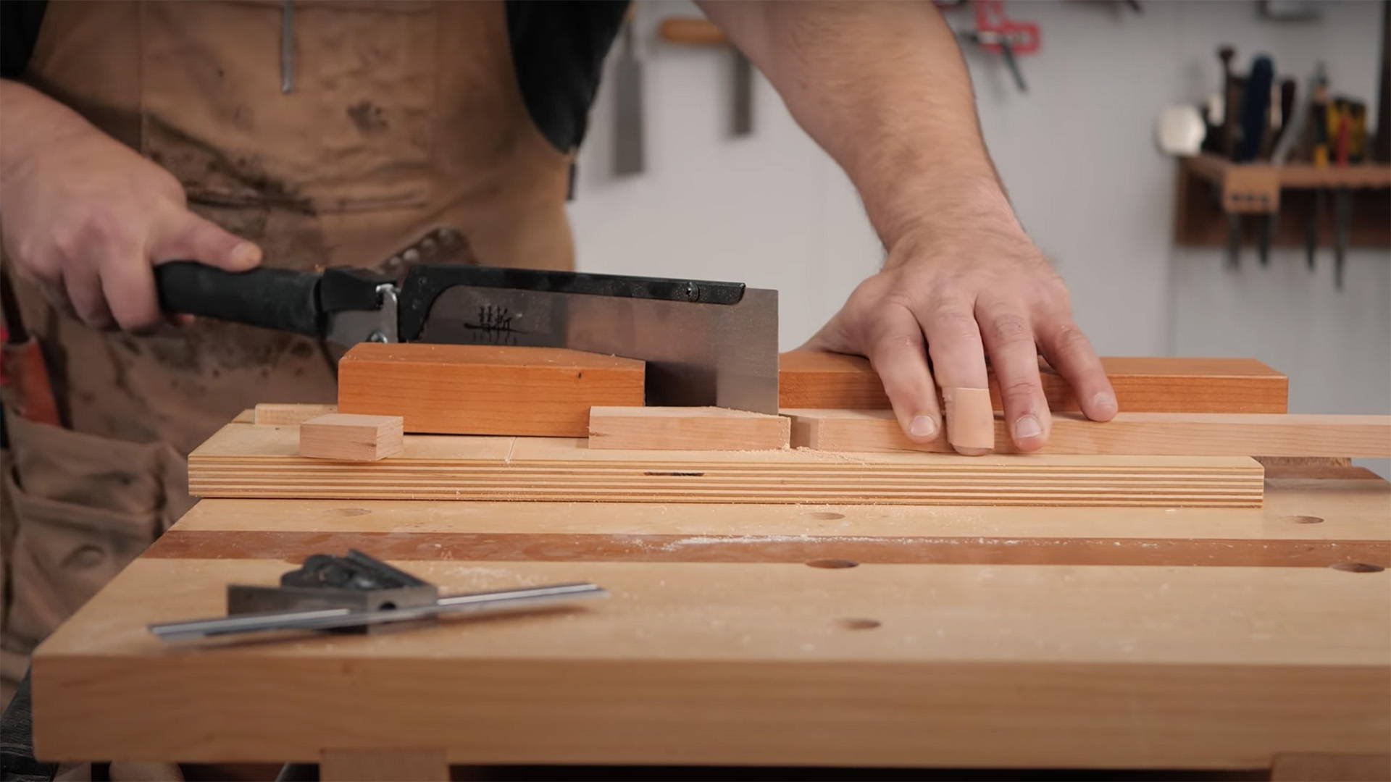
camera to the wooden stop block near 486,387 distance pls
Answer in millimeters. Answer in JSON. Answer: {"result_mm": 855}
